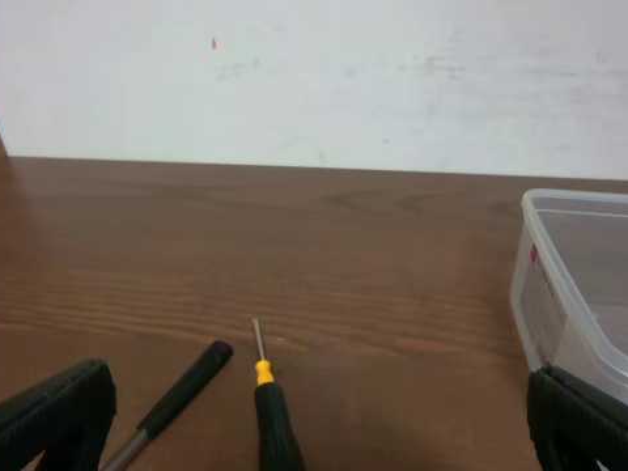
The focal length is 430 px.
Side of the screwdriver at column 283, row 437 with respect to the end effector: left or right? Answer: left
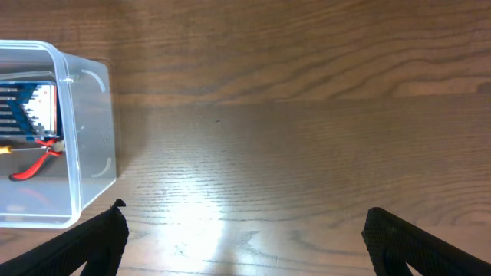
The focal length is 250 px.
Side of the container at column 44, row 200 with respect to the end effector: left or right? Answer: left
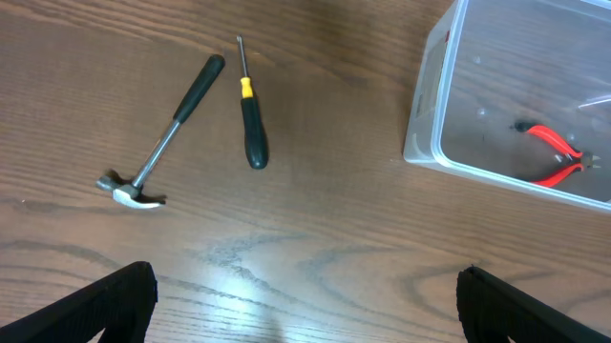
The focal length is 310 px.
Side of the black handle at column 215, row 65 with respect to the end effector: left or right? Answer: left
